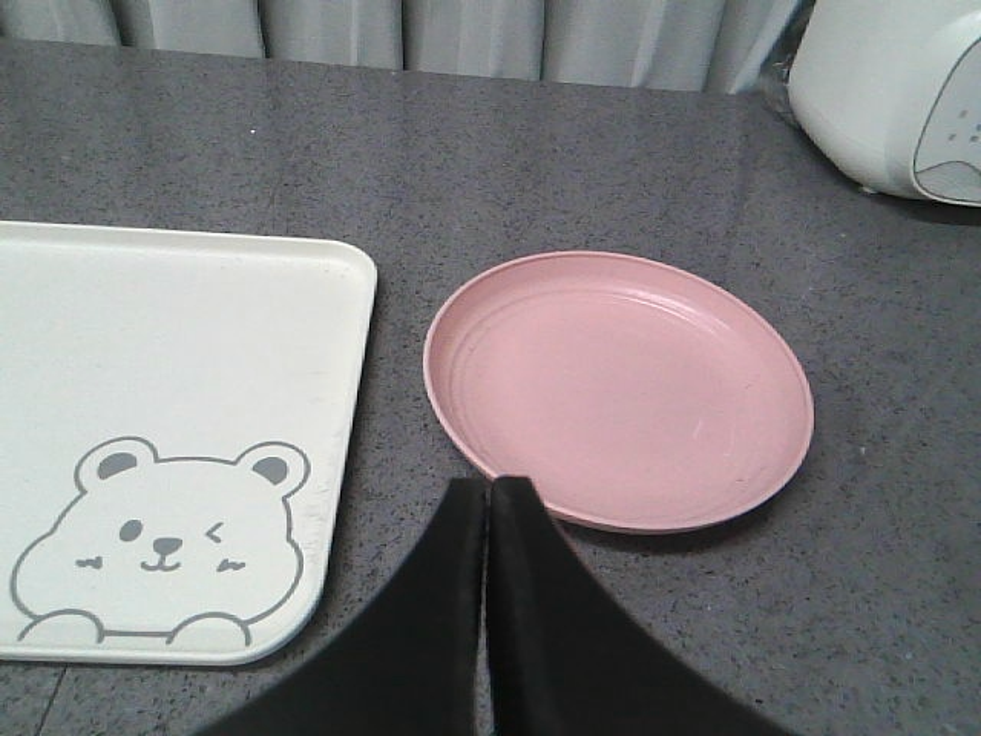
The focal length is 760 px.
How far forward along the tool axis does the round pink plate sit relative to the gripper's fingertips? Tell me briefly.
Still 284 mm.
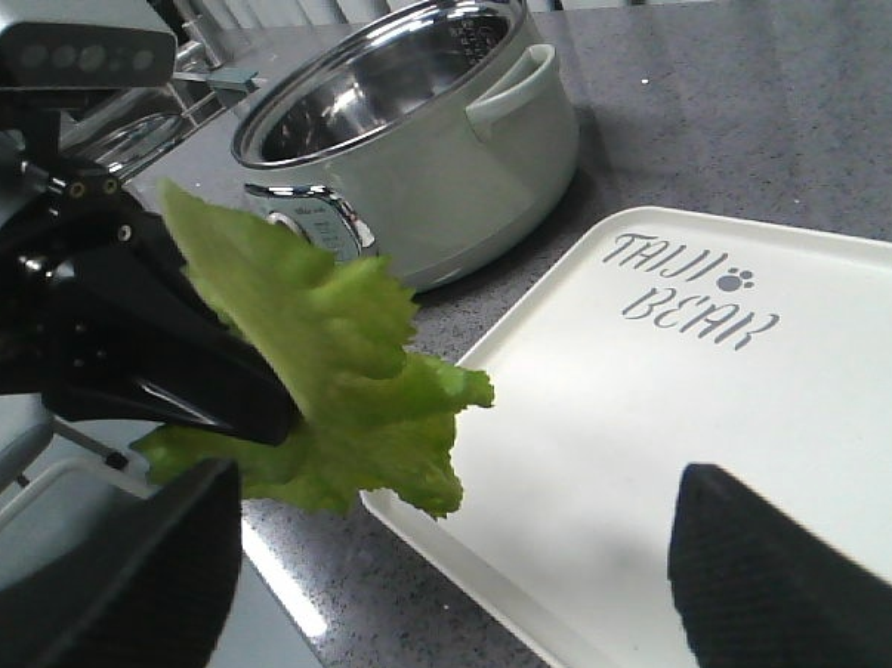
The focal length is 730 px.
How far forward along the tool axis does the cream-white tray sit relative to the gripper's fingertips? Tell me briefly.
Still 240 mm.
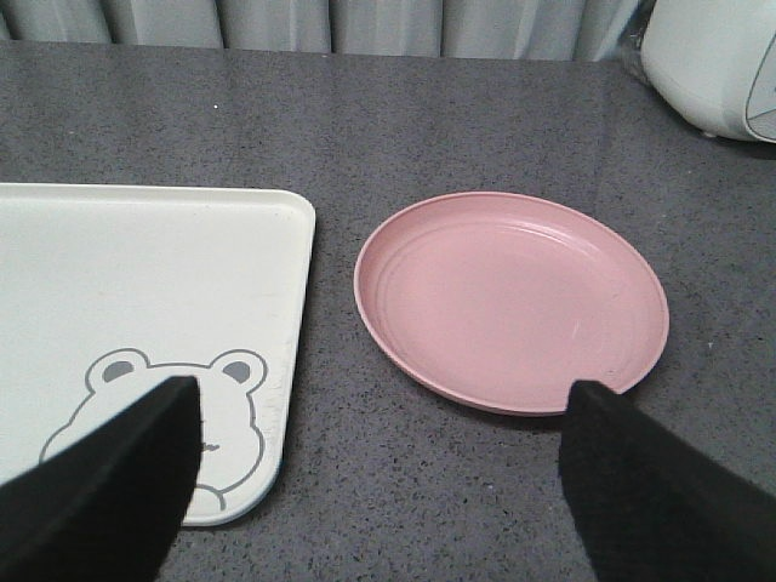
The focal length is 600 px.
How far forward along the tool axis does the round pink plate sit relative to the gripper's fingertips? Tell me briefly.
Still 276 mm.
